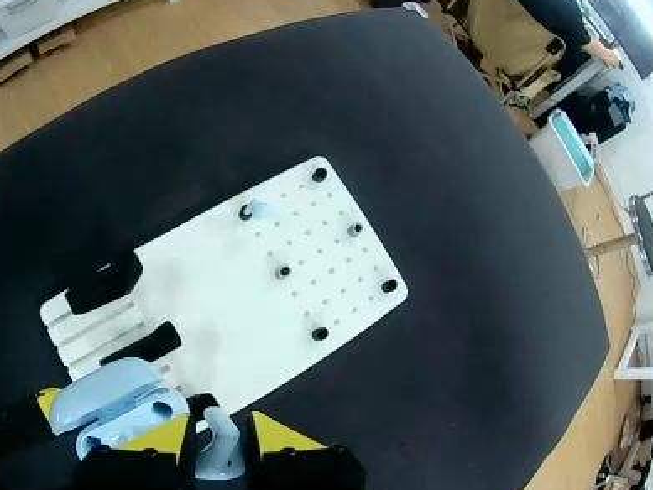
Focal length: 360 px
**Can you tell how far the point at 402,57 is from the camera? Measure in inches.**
17.5 in

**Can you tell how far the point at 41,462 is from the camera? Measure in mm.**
186 mm

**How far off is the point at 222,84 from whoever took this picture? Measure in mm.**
342 mm

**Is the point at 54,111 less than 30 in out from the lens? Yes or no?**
no

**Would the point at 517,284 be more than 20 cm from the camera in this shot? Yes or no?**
yes

